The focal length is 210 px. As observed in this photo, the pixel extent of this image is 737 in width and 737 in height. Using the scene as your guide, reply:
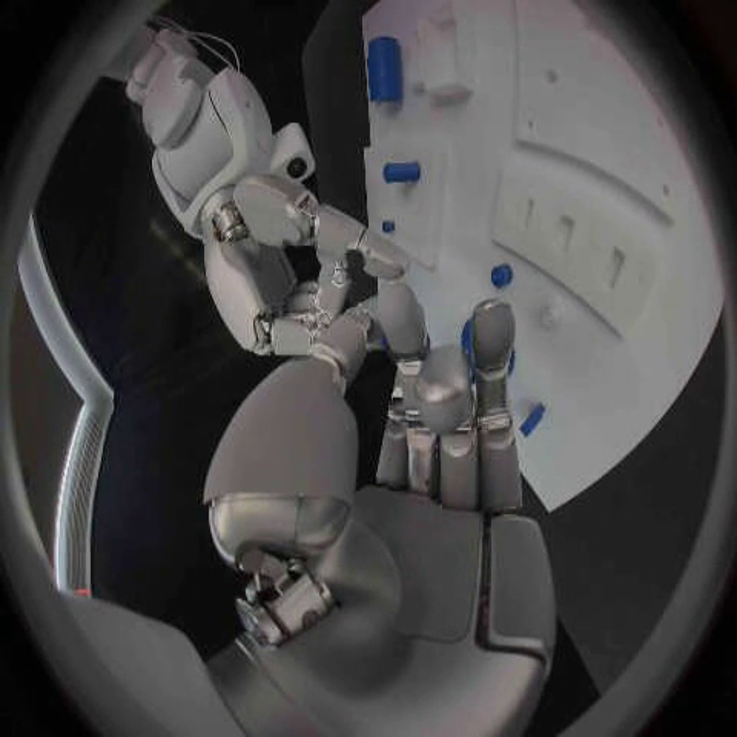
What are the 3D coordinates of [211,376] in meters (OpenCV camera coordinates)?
(-0.776, 0.031, 0.830)

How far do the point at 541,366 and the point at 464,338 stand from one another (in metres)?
0.078

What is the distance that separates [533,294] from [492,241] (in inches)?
1.89

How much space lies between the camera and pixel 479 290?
0.174 metres

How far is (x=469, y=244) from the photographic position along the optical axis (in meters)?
0.165

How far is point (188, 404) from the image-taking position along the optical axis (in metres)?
0.742

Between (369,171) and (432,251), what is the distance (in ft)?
0.457

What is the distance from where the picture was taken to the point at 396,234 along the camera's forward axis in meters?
0.241

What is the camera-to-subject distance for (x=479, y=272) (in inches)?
6.55

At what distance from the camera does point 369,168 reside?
233 millimetres

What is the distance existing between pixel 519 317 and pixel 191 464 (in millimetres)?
970

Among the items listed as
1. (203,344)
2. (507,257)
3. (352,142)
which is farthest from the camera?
(203,344)

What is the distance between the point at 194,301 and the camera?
0.954m

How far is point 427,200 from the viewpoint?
0.574 feet

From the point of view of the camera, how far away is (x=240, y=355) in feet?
2.928

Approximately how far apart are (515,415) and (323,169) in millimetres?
549

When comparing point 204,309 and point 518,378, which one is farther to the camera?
point 204,309

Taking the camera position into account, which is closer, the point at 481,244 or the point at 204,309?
the point at 481,244

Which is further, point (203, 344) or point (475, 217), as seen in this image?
point (203, 344)

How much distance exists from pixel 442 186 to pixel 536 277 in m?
0.107

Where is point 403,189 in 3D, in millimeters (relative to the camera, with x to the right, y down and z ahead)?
(35, -159, 197)

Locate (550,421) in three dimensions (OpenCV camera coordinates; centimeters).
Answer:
(15.9, 3.7, 14.2)

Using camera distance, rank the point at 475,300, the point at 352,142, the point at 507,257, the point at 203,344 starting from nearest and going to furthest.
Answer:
the point at 507,257
the point at 475,300
the point at 352,142
the point at 203,344
